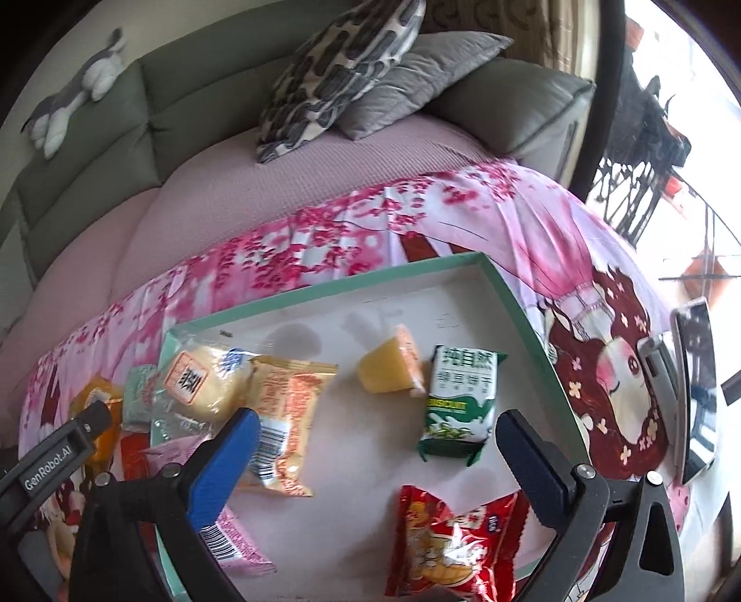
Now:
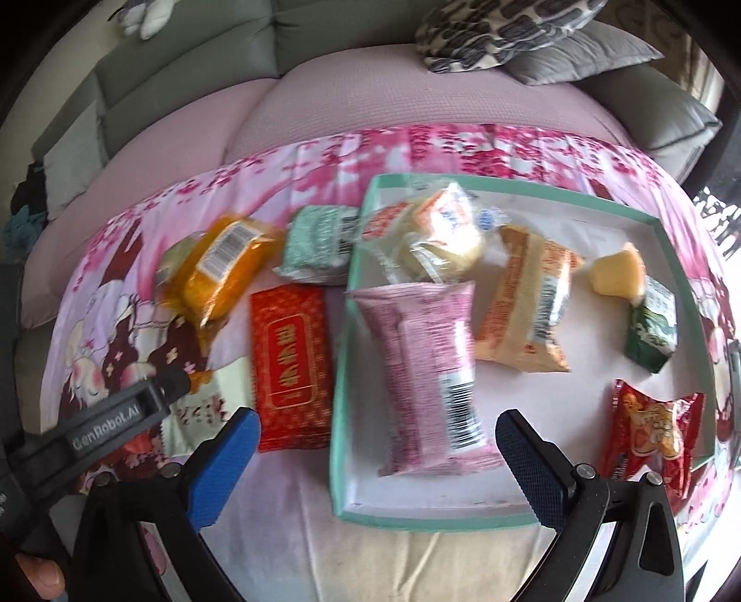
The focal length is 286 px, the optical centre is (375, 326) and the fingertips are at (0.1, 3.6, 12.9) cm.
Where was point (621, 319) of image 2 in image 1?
[415, 410]
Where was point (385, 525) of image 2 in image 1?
out of view
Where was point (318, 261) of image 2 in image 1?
[139, 418]
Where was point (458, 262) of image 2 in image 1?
[208, 411]
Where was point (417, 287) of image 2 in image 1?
[177, 442]
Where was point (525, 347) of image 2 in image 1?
[250, 485]
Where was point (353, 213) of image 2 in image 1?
[153, 372]
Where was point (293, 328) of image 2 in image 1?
[140, 469]
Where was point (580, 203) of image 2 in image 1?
[359, 286]
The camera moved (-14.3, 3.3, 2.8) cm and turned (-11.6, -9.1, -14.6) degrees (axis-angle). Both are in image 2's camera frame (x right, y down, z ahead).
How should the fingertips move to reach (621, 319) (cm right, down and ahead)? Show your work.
In image 1: (415, 410)
Lens distortion: too large to triangulate
Depth by eye ~ 16.0 cm
Right of the camera ~ 19.0 cm
Down from the camera ~ -0.6 cm
Offset = (right, down, depth) - fingertips = (19.0, -0.6, 16.0) - (0.1, 3.6, 12.9) = (18.9, -4.2, 3.1) cm
Between the fingers? no
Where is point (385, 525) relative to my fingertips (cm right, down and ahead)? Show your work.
In image 1: out of view, so can't triangulate
Depth by eye ~ 11.6 cm
Right of the camera ~ 0.5 cm
Down from the camera ~ 9.8 cm
Offset = (right, down, depth) - fingertips = (0.5, 9.8, 11.6) - (0.1, 3.6, 12.9) = (0.4, 6.2, -1.3) cm
Between the fingers? no
